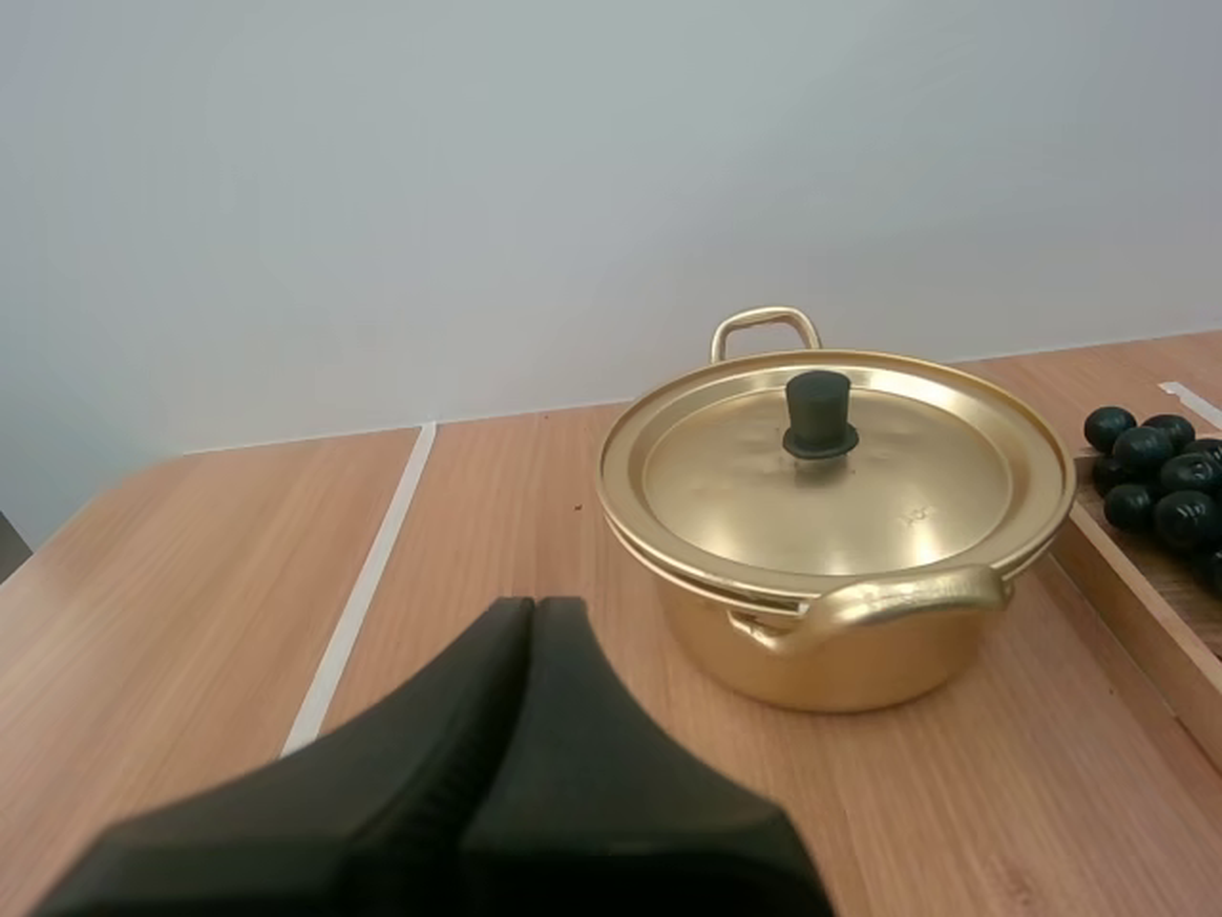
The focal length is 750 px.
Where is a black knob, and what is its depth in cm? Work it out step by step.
Pixel: (820, 413)
Opposite edges: (821, 371), (821, 459)
Size in the image = 459 - 371 = 88 px
Actual size: about 3.2 cm
Depth = focal length * actual size / size in the image = 750 * 3.2 / 88 = 27.3 cm
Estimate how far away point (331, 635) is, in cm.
33.9
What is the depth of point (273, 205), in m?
0.43
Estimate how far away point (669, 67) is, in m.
0.39
